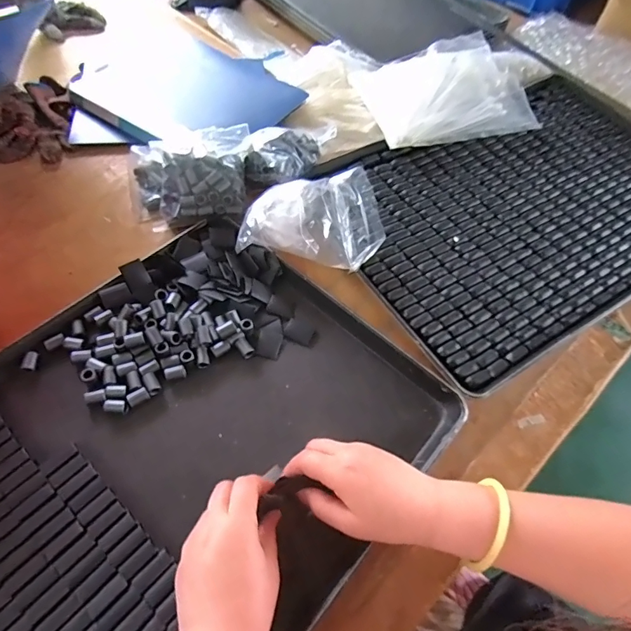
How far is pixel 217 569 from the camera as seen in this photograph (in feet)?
0.987

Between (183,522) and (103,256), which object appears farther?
(103,256)

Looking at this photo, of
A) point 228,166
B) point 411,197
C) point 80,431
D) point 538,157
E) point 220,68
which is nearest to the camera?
point 80,431

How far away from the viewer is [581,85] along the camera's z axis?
0.817m

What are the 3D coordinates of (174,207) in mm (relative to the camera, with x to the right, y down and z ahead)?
(-180, -139, 552)

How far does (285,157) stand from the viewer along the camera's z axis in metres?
0.567

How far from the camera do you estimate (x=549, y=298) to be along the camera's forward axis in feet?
1.778

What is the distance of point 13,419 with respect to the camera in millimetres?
416

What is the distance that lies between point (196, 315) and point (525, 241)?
1.466 ft

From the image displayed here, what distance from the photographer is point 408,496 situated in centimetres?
33.7

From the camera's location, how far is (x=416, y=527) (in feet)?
1.077

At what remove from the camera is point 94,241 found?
567mm

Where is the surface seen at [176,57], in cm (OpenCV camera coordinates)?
(-25.5, -47.5, 79.3)

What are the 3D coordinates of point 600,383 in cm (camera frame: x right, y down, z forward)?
(33.8, 8.1, 51.3)

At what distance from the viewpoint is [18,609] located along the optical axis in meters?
0.331

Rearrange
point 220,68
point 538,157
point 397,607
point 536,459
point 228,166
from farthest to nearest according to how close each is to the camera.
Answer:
point 220,68
point 538,157
point 228,166
point 536,459
point 397,607

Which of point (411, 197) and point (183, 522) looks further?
point (411, 197)

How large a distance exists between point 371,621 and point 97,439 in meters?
0.298

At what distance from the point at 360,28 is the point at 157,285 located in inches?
33.11

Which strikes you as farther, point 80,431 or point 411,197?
point 411,197

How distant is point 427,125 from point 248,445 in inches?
20.77

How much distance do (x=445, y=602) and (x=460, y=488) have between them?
0.222 metres

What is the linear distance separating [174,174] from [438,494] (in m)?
0.478
